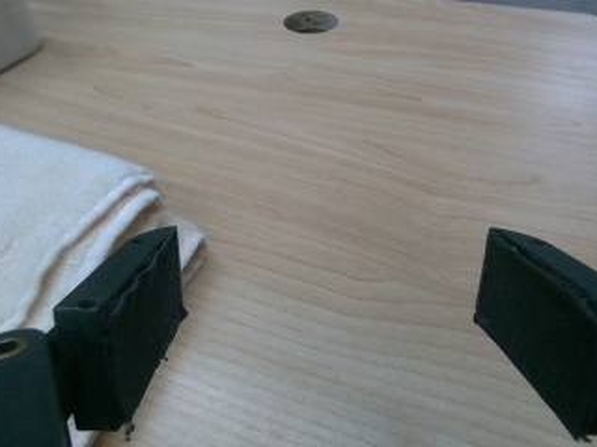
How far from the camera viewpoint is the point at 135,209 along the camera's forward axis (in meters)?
0.151

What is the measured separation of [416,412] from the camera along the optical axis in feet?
0.466

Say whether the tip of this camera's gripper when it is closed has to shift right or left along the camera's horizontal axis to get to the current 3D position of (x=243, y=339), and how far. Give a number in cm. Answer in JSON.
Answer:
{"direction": "left", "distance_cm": 3.0}

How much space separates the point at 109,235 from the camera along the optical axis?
0.468 ft

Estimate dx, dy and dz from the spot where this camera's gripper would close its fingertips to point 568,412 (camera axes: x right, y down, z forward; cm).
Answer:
(4.1, 2.7, -4.0)

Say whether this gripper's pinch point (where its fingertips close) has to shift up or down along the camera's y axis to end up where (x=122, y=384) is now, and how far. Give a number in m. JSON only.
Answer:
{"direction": "down", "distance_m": 0.021}

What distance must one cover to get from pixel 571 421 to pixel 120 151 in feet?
0.811

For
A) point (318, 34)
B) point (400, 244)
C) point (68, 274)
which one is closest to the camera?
point (68, 274)

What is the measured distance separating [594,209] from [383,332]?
13.2 centimetres

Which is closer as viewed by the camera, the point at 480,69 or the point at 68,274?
the point at 68,274

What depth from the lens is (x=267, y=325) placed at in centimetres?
16.7

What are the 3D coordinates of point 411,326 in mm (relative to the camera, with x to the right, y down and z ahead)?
(46, 42, 164)

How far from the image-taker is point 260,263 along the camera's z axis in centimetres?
18.7

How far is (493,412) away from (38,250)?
6.66 inches

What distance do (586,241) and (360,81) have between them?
17.5cm

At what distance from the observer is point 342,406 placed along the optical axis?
14.4 cm

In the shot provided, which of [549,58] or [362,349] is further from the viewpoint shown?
[549,58]

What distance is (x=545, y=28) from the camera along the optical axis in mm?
340

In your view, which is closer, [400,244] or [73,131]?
[400,244]

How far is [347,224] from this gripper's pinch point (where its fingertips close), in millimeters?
91

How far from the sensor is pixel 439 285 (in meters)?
0.177

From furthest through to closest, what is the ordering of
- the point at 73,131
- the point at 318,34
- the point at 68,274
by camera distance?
1. the point at 318,34
2. the point at 73,131
3. the point at 68,274

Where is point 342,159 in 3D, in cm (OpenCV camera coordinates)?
(2.5, -3.7, 23.4)

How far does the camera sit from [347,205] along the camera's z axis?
0.210m

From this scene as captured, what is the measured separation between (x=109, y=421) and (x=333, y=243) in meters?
0.137

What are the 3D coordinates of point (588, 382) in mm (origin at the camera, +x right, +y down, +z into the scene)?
(48, 27, 68)

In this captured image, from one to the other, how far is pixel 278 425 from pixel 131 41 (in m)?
0.336
